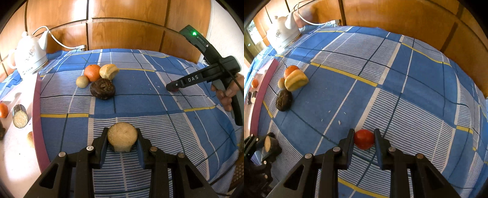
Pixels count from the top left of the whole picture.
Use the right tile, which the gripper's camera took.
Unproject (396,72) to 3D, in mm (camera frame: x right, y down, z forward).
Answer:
(60, -62, 157)

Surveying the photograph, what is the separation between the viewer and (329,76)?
0.527ft

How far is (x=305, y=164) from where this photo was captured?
0.174 ft

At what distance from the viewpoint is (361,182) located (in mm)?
97

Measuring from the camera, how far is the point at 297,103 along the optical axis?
0.143 meters

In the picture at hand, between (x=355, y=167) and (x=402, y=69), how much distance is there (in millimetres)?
182

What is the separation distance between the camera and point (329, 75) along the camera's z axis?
16.1cm

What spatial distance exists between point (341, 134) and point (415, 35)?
34.6 cm

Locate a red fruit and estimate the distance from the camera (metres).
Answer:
(364, 139), 0.104 metres

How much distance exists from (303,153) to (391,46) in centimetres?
28.6

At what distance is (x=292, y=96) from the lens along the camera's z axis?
0.149 m

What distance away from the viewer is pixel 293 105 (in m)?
0.142

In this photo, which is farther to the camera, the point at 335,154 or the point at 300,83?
the point at 300,83

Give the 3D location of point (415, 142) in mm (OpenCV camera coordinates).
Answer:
(75, 53, 115)

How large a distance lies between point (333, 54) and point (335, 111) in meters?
0.136

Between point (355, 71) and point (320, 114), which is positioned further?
point (355, 71)

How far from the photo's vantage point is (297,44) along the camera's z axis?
233 millimetres

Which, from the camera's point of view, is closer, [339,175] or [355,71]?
[339,175]
